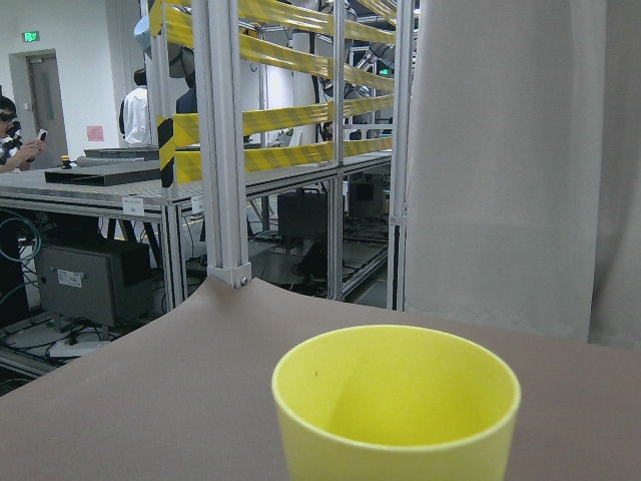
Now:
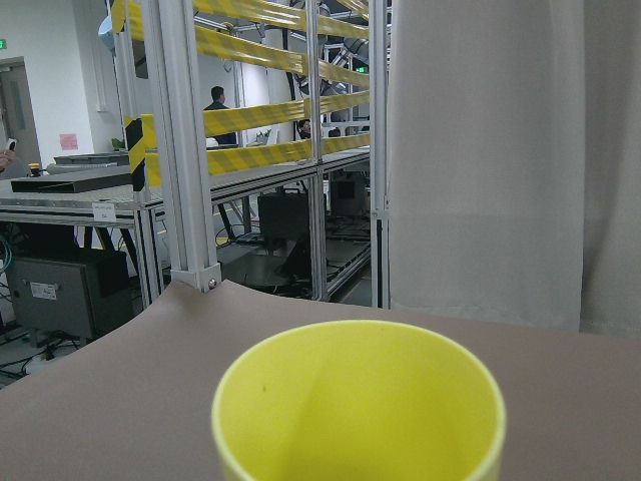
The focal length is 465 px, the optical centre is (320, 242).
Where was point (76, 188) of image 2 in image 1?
[107, 182]
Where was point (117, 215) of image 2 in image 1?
[145, 210]
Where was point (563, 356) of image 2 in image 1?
[563, 362]
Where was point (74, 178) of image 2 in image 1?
[104, 172]
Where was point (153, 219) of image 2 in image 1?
[179, 215]
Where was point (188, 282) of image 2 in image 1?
[223, 278]
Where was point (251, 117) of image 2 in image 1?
[276, 119]
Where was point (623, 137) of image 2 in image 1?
[639, 157]
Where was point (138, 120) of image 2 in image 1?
[170, 120]
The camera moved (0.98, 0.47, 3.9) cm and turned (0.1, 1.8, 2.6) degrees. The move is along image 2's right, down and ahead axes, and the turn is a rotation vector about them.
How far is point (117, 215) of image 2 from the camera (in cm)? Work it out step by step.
In image 1: (145, 210)
Lens distortion: small
With the camera's turn undone = (145, 210) rotated by (-0.1, -1.8, -2.6) degrees = (127, 219)
Shift in x = 127 − 117 = 10 px
Pixels from centre = 127 − 320 = -193 px
Depth = (focal length × move right − pixels from centre × move ahead) ÷ shift = (465 × 0.98 − (-193) × 3.9) ÷ 10 = (455.7 − (-752.7)) ÷ 10 = 1208.4 ÷ 10 = 120.8 cm
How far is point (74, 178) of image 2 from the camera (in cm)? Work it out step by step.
In image 1: (104, 172)
Lens distortion: small
With the camera's turn undone = (104, 172) rotated by (-0.1, -1.8, -2.6) degrees = (83, 182)
Shift in x = 83 − 74 = 9 px, too small to triangulate
Depth by eye ≈ 150.1 cm
